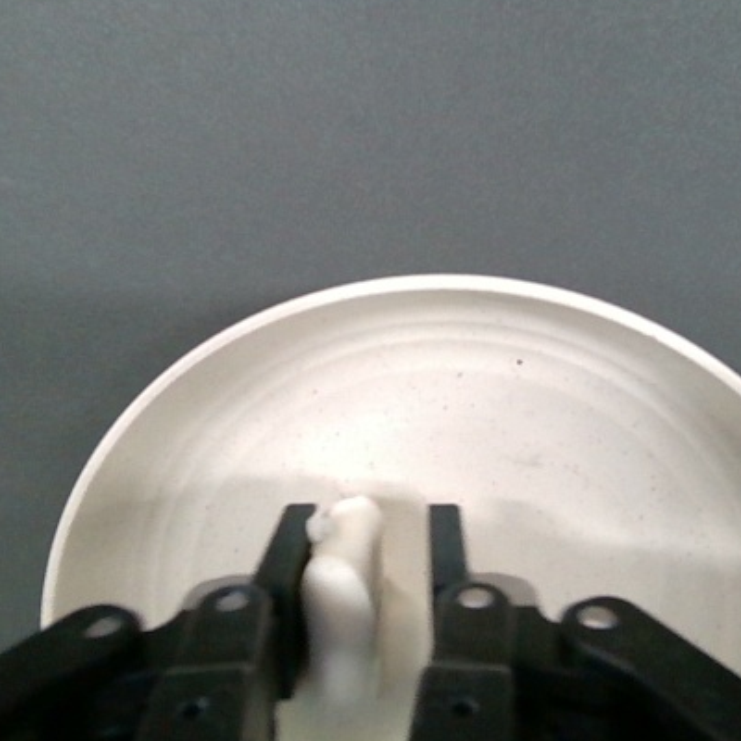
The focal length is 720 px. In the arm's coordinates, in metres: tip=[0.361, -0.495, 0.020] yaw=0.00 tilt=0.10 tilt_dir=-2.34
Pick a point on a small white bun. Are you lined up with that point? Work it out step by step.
Small white bun: at (345, 595)
Spot straight below the gripper: (373, 577)
Gap right in the image: about -0.001 m
Gap up in the image: about 0.014 m, ignoring height (the point only appears below the landing spot because of the viewpoint)
Image right, in the arm's axes = (cos(yaw), sin(yaw)) = (cos(0.00), sin(0.00)) = (1.000, 0.000)
Image up, in the arm's axes = (-sin(yaw), cos(yaw)) = (0.000, 1.000)
Move = gap right * image right + gap up * image up = -0.001 * (1.000, 0.000) + 0.014 * (0.000, 1.000) = (-0.001, 0.014) m
New position = tip + move = (0.361, -0.495) + (-0.001, 0.014) = (0.360, -0.481) m
Length of the move = sqrt((-0.001)^2 + 0.014^2) = 0.014 m
Lined up (within 0.02 m)? 0.014 < 0.02, so yes
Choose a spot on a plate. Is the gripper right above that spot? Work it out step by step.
Plate: at (599, 410)
Spot straight below the gripper: (373, 577)
Gap right in the image: about 0.054 m
Gap up in the image: about 0.034 m
Image right, in the arm's axes = (cos(yaw), sin(yaw)) = (cos(0.00), sin(0.00)) = (1.000, 0.000)
Image up, in the arm's axes = (-sin(yaw), cos(yaw)) = (0.000, 1.000)
Move = gap right * image right + gap up * image up = 0.054 * (1.000, 0.000) + 0.034 * (0.000, 1.000) = (0.054, 0.034) m
New position = tip + move = (0.361, -0.495) + (0.054, 0.034) = (0.415, -0.461) m
Length of the move = sqrt(0.054^2 + 0.034^2) = 0.064 m
Lined up (within 0.02 m)? 0.064 >= 0.02, so no
